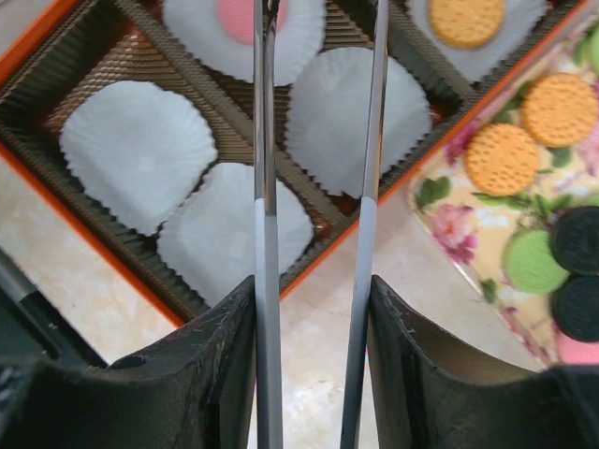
how far and which way, in camera directions (left/right, up/down, forward/back), is the orange cookie located at <561, 102> from the pink cookie located at <577, 353>?
1) right: 0.9 in, down: 6.7 in and back: 0.8 in
2) left: 0.9 in, down: 6.7 in and back: 0.8 in
3) left: 0.9 in, up: 6.7 in and back: 0.8 in
4) right: 0.9 in, up: 6.7 in and back: 0.8 in
Answer: 3
i want the black cookie located at <589, 306> where the orange cookie located at <561, 102> is. how far left/right, up/down and forward/back in camera terms?
1) left: 0.8 in, up: 5.3 in and back: 0.2 in
2) left: 0.8 in, down: 5.3 in and back: 0.2 in
3) right: 0.8 in, down: 5.3 in and back: 0.2 in
4) right: 0.8 in, up: 5.3 in and back: 0.2 in
Answer: 1
